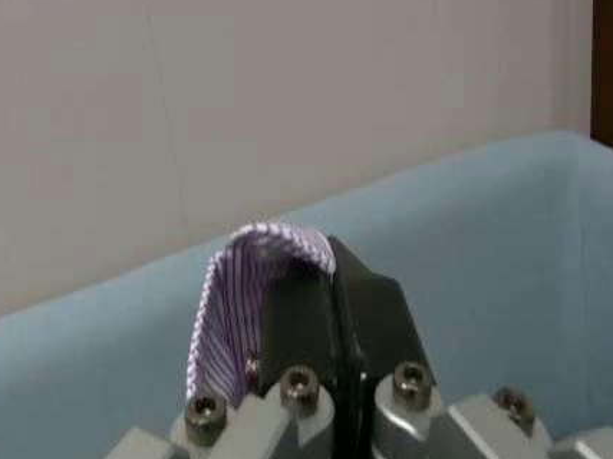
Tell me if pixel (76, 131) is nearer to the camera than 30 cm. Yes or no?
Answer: no
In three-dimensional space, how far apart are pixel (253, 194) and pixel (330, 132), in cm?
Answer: 13.4 cm
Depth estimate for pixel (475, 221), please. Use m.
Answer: 0.706 m
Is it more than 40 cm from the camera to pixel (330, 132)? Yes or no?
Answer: yes
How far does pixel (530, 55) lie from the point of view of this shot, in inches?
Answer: 33.8 in
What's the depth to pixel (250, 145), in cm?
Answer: 65.5 cm
